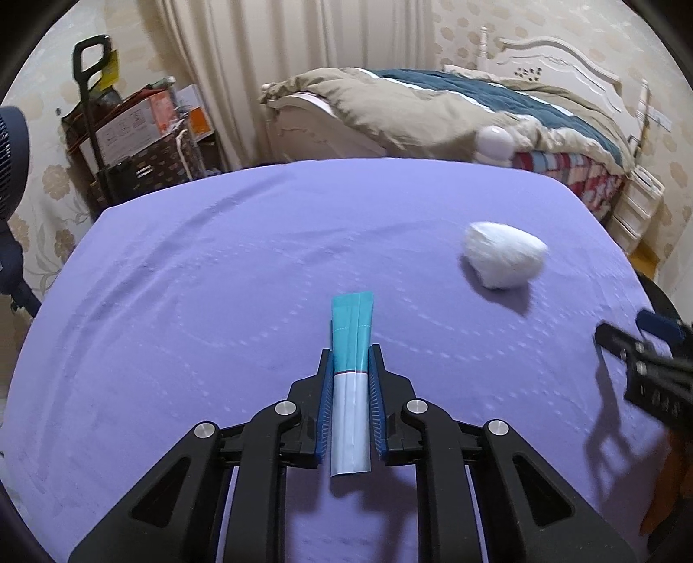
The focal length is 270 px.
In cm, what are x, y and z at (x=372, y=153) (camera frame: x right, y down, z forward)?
(4.5, -27.4, 47.8)

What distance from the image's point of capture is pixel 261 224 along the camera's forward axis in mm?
224

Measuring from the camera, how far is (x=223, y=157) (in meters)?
1.474

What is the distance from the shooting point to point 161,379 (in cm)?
13.1

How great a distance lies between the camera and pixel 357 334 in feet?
0.417

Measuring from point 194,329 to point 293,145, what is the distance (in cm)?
129.2

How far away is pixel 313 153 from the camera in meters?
0.976

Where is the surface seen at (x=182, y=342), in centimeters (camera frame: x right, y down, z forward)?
(-11.0, 3.4, 14.9)

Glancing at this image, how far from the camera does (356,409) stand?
0.329 ft

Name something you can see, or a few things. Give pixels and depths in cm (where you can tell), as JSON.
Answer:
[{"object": "cart", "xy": [130, 130]}, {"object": "crumpled white paper ball", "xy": [503, 254], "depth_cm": 14.2}, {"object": "purple tablecloth", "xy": [195, 277], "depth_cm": 18.7}]

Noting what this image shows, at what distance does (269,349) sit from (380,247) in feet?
0.348

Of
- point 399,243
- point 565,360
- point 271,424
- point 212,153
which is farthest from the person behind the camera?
point 212,153

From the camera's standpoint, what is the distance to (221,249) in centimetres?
20.7

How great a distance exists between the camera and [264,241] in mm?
209

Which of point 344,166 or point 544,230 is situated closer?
point 544,230

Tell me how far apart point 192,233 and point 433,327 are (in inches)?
9.17

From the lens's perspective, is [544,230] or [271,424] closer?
[271,424]

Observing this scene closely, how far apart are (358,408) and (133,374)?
15.7cm
